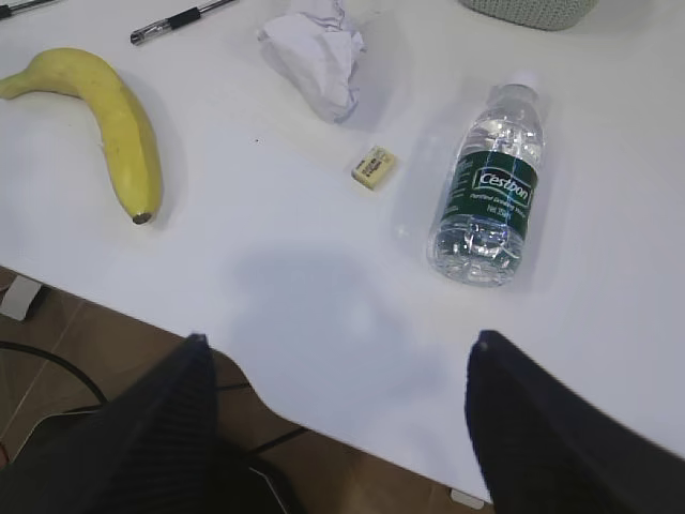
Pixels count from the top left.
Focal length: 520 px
Distance from the fingertips to the eraser: 12 inches.
